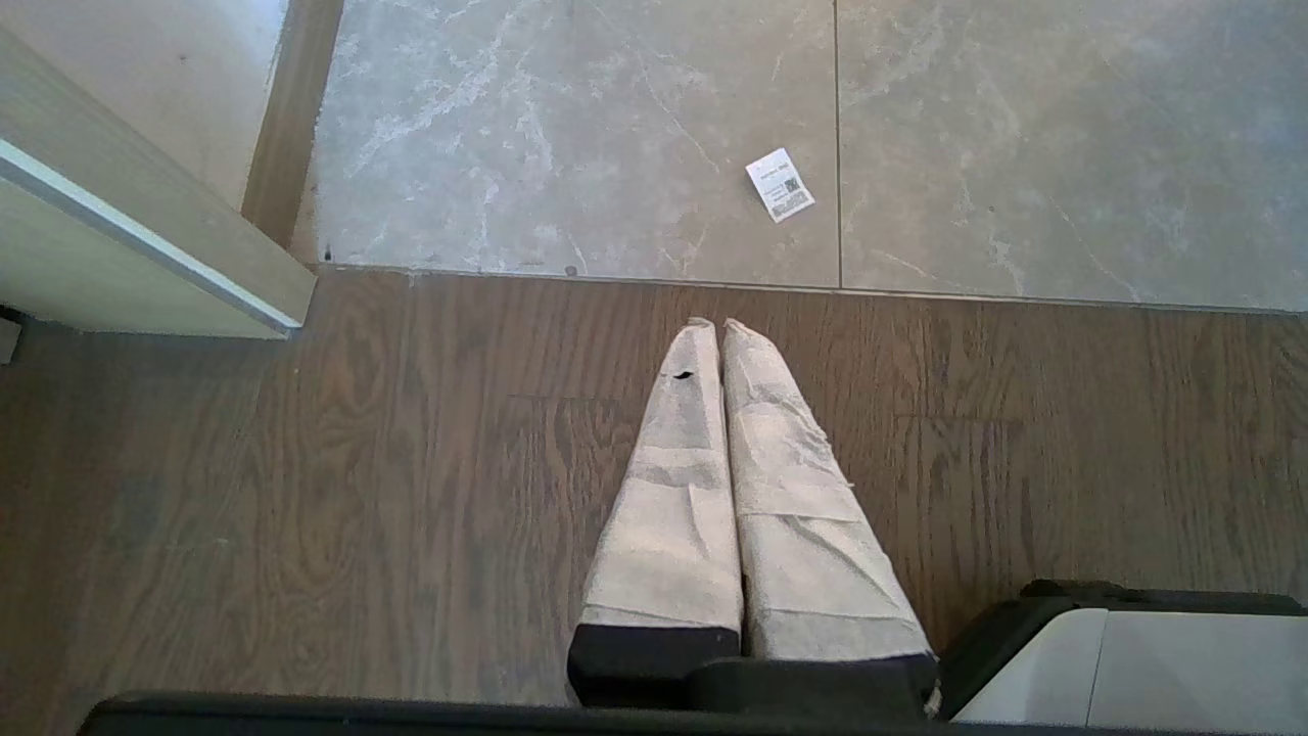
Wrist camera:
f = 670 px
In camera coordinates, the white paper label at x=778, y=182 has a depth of 732 millimetres.
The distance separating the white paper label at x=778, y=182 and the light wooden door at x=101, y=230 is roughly 602 millimetres.
